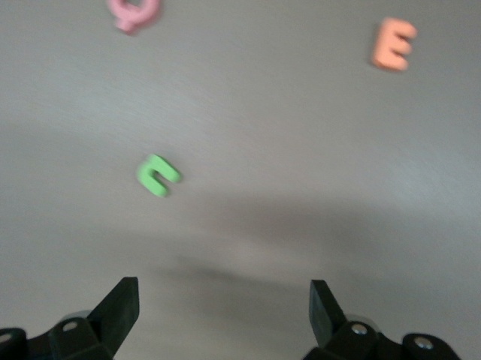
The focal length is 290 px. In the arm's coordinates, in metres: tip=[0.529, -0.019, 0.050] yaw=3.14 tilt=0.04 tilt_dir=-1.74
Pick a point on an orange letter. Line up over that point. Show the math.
Orange letter: pixel (394, 30)
Spot straight below the gripper: (228, 262)
Offset right in the image: about 0.121 m
Offset up in the image: about 0.165 m
Image right, in the arm's axes = (cos(yaw), sin(yaw)) = (cos(3.14), sin(3.14)) = (-1.000, 0.002)
Image up, in the arm's axes = (-sin(yaw), cos(yaw)) = (-0.002, -1.000)
Move = offset right * image right + offset up * image up = 0.121 * (-1.000, 0.002) + 0.165 * (-0.002, -1.000) = (-0.121, -0.165) m
New position = tip + move = (0.529, -0.019) + (-0.121, -0.165) = (0.408, -0.184) m
Distance to move = sqrt((-0.121)^2 + (-0.165)^2) = 0.205 m
Already lined up (within 0.02 m)? 0.205 >= 0.02, so no
